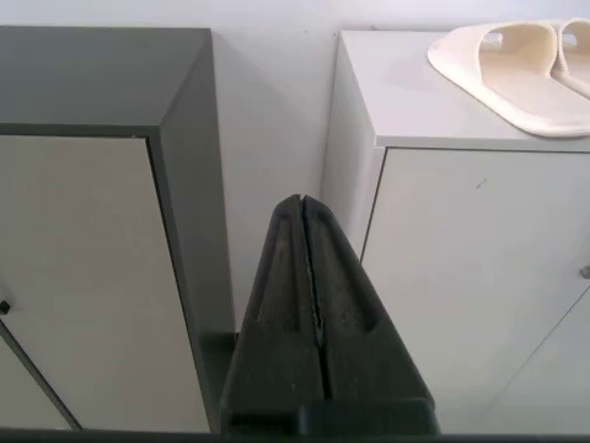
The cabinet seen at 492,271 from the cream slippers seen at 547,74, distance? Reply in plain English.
Measured in 3D, the distance from the cabinet seen at 492,271 to the cream slippers seen at 547,74 is 18.2 cm.
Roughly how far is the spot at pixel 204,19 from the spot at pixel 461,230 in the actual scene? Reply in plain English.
The direct distance between the spot at pixel 204,19 and the spot at pixel 461,230 works out to 38.3 cm.
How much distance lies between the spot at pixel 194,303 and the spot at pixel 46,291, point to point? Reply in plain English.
The 3D distance between the spot at pixel 194,303 and the spot at pixel 46,291 comes to 16.6 cm.
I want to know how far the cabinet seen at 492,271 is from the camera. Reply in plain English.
The camera sees the cabinet seen at 492,271 at a depth of 40.3 cm.
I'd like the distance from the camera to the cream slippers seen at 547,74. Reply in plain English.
From where the picture was taken, the cream slippers seen at 547,74 is about 36.0 cm away.
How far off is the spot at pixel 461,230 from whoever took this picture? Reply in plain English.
The distance from the camera to the spot at pixel 461,230 is 36.5 cm.
